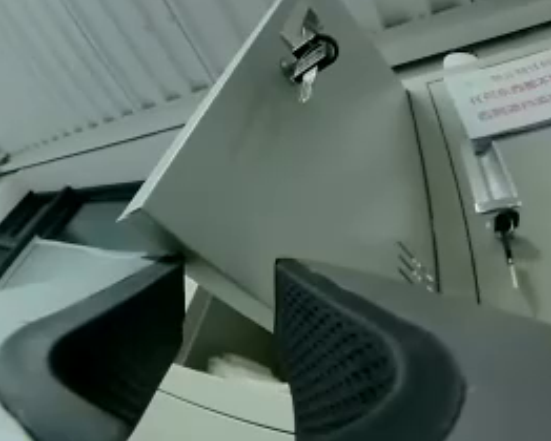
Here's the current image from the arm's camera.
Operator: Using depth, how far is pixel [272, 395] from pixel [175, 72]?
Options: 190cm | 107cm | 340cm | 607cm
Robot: 190cm
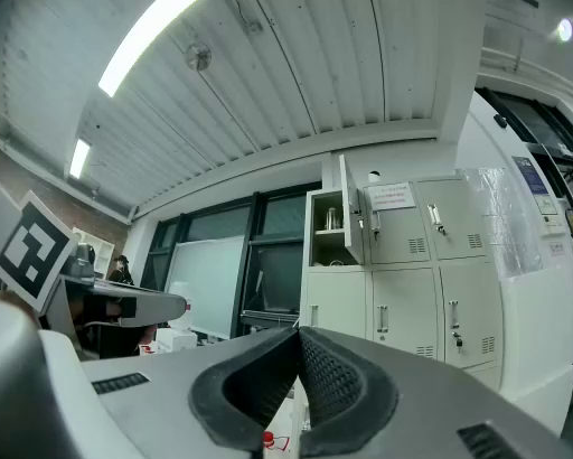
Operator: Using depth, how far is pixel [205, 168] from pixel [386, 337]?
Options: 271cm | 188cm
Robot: 271cm
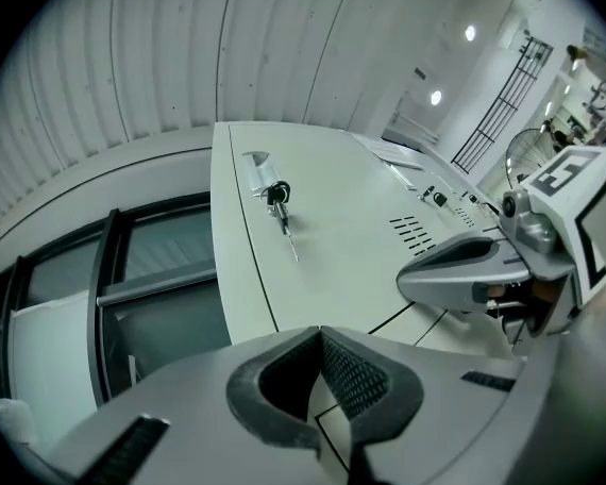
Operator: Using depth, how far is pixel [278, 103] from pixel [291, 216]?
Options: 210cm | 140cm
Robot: 140cm
